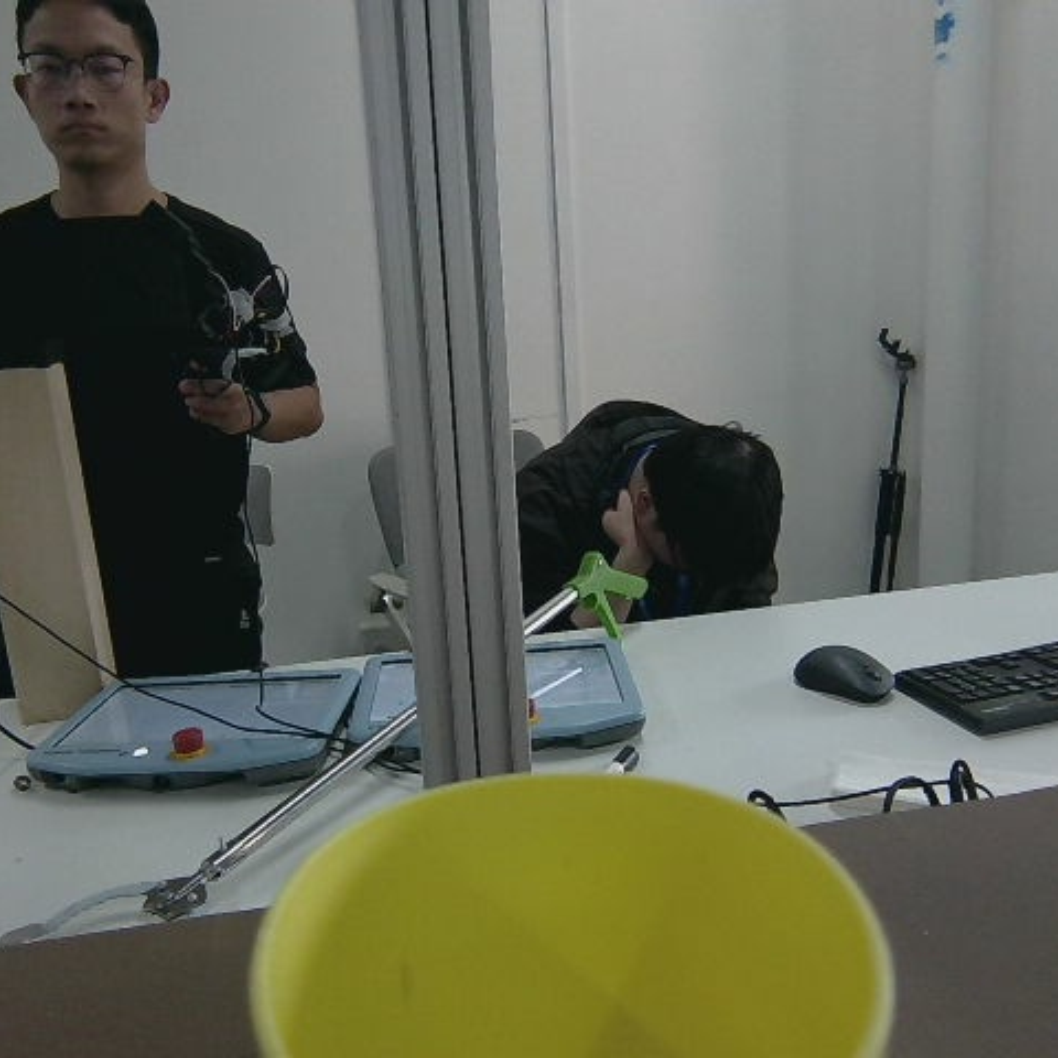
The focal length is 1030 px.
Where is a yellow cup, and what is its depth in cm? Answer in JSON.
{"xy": [519, 915], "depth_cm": 16.8}
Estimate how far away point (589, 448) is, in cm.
168.7
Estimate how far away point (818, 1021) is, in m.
0.134
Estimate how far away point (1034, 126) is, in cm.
216.7
